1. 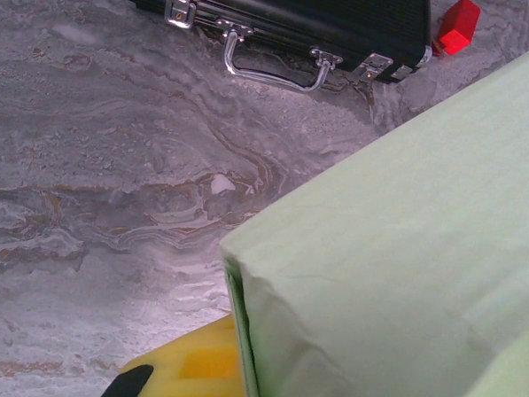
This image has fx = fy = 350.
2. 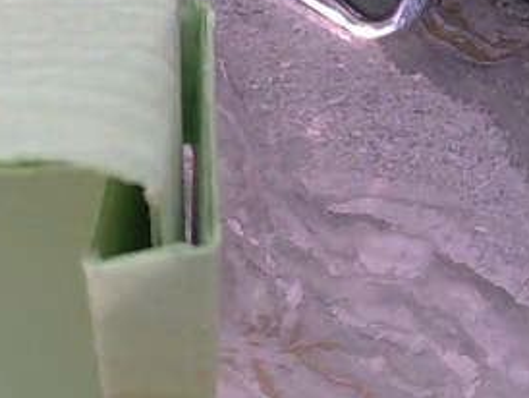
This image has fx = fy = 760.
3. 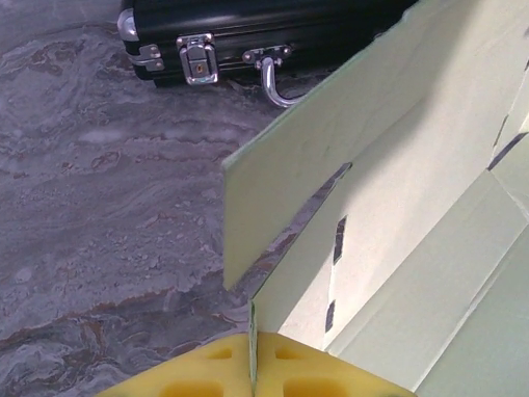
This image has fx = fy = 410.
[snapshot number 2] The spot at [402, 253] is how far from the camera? ~27.1 centimetres
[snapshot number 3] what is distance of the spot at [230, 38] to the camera ~28.4 centimetres
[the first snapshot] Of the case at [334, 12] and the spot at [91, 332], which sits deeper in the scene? the case at [334, 12]
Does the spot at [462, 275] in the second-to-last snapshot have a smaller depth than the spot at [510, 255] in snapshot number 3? no
